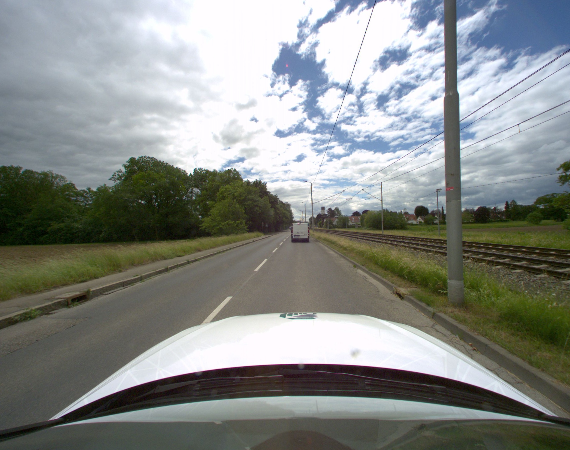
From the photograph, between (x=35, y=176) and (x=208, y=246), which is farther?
(x=35, y=176)

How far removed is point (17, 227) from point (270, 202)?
7096cm

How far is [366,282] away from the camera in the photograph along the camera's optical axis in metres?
6.06

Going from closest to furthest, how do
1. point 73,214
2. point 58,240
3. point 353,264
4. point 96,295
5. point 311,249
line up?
point 96,295 < point 353,264 < point 311,249 < point 58,240 < point 73,214

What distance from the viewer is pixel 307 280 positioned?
636cm

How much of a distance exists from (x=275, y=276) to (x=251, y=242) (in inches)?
741

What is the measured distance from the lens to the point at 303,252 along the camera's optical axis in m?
13.5

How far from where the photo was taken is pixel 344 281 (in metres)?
6.21

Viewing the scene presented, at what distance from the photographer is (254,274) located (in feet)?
24.3

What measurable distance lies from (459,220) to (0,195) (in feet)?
336

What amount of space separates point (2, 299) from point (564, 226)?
35580mm

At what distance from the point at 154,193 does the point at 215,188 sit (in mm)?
17600

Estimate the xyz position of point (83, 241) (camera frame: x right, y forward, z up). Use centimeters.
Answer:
(-5647, 6628, -454)

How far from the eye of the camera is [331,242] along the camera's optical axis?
18.3 metres

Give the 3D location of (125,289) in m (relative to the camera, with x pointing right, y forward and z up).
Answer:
(-4.50, 6.58, -1.80)

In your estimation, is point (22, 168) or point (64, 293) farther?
point (22, 168)

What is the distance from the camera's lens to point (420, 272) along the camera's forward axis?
196 inches

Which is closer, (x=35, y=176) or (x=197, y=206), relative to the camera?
(x=197, y=206)

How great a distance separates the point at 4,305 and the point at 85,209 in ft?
325

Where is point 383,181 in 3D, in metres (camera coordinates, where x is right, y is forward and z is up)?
(16.07, 35.77, 6.96)

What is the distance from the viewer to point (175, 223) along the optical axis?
60.2 metres

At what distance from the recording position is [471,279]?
432cm

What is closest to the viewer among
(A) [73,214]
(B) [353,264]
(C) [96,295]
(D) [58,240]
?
(C) [96,295]
